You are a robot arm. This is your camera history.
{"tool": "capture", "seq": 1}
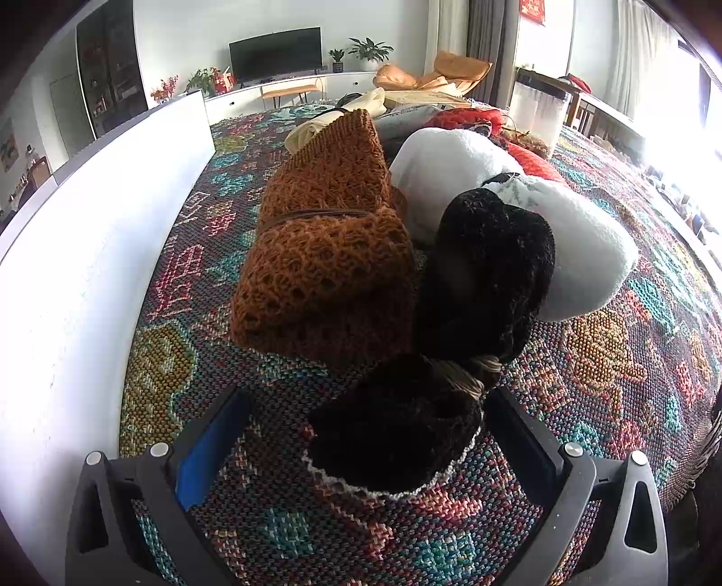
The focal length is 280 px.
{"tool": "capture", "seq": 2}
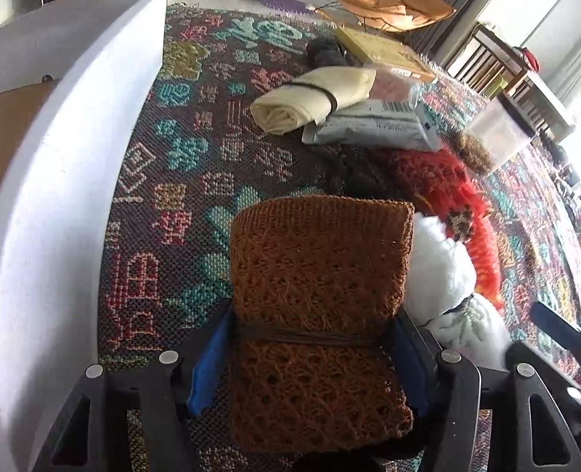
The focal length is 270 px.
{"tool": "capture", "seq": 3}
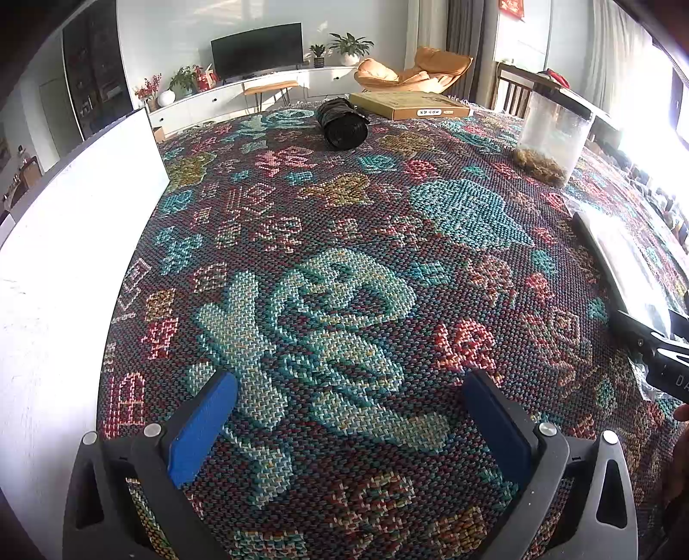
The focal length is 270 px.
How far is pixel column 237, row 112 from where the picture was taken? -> 1946 mm
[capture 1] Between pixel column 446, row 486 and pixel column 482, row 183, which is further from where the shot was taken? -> pixel column 482, row 183
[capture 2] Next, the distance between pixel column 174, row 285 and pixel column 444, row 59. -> 2781 mm
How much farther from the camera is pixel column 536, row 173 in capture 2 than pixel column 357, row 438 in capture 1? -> 402 mm
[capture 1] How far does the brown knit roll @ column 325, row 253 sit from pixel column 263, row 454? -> 81 mm
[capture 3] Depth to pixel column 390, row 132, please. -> 282 mm
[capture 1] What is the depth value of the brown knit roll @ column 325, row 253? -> 82 mm
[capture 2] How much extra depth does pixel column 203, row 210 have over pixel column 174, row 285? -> 27 mm
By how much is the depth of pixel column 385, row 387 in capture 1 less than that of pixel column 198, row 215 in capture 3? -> 111 mm
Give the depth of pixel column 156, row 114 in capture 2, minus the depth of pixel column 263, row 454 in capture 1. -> 116 mm
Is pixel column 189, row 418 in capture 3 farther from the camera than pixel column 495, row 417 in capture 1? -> no
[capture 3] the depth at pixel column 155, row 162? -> 196 mm
